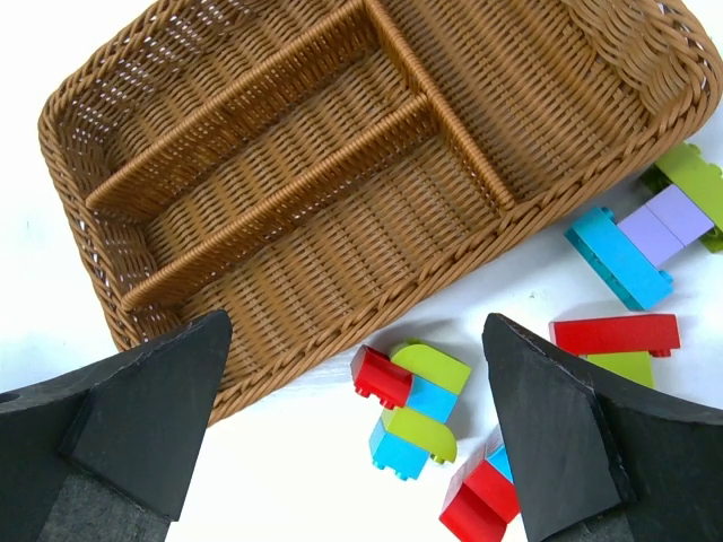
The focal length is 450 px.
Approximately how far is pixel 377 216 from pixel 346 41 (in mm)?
123

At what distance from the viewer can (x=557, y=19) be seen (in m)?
0.296

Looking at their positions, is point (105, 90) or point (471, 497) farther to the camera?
point (105, 90)

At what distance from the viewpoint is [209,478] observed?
34.9 cm

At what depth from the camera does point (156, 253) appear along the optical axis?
1.222ft

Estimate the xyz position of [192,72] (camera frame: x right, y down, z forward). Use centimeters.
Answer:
(-15.2, -16.7, 37.6)

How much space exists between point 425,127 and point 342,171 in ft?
0.202

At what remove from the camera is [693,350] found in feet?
0.867

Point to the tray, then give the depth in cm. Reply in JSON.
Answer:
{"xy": [63, 158], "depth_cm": 34.3}

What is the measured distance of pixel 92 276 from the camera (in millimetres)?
319

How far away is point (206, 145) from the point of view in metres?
0.333

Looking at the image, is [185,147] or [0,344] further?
[0,344]

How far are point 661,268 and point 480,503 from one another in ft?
0.589

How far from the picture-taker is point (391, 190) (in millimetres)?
321

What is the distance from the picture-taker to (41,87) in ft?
1.441

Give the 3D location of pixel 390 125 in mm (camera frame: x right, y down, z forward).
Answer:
(12, -88, 273)

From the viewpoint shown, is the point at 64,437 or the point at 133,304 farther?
the point at 133,304

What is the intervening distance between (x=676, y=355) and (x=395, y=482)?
198mm
